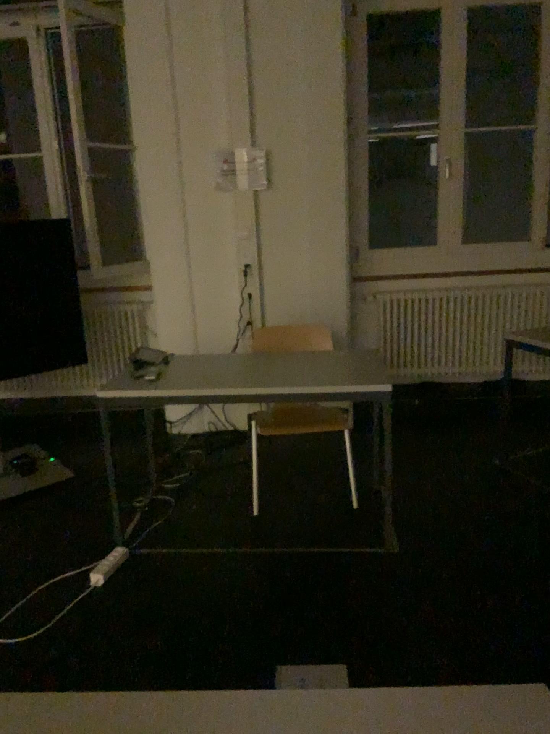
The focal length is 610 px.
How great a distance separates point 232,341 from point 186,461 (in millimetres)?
781

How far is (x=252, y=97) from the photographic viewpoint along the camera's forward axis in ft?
11.5

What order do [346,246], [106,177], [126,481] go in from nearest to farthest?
[126,481]
[346,246]
[106,177]

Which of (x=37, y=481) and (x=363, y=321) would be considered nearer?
(x=37, y=481)

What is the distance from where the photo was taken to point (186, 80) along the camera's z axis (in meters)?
3.48

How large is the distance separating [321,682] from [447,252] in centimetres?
304

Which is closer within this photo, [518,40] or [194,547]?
[194,547]

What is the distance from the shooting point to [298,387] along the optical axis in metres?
2.51

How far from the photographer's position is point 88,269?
14.1 ft

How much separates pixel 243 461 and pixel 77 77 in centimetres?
271

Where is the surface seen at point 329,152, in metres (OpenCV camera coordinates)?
(0.32, -1.19, 3.53)

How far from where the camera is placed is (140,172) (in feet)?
11.9

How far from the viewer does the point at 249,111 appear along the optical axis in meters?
3.51

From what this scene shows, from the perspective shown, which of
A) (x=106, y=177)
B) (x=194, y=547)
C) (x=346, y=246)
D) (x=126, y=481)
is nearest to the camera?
(x=194, y=547)

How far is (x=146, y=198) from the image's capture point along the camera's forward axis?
11.9ft

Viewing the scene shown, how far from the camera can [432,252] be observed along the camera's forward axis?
4.18 m

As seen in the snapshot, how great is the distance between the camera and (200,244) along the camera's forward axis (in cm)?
372

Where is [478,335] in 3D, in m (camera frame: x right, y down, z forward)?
(1.38, -0.16, 4.14)

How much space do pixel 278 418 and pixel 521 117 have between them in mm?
2634

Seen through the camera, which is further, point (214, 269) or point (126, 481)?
point (214, 269)

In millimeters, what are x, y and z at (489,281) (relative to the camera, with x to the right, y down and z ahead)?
(1450, -523, 4117)

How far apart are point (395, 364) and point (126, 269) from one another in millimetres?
1978

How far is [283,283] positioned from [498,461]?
160 cm
